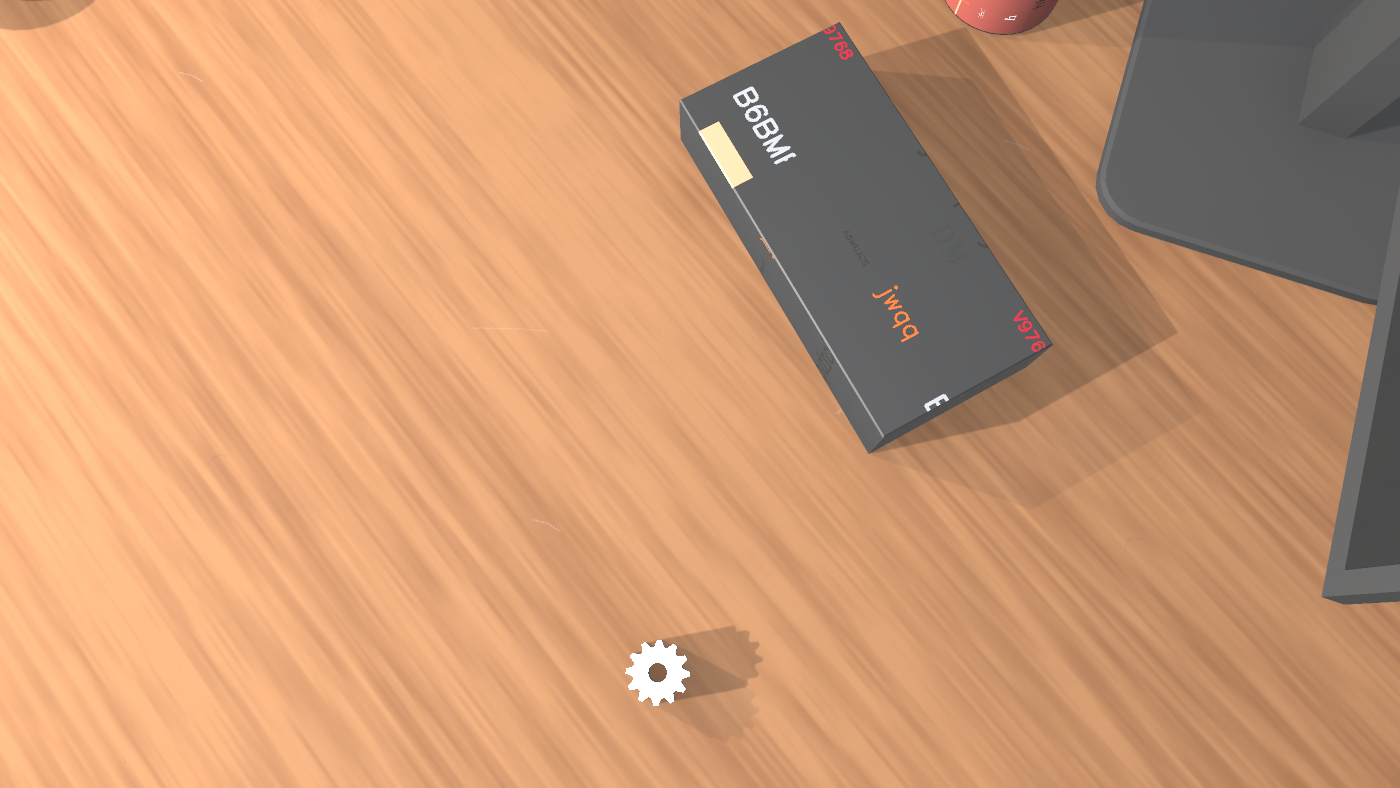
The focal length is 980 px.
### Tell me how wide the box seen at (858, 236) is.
about 3.9 in

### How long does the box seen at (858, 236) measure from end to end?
about 7.7 in

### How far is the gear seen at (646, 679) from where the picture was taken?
about 17.2 in

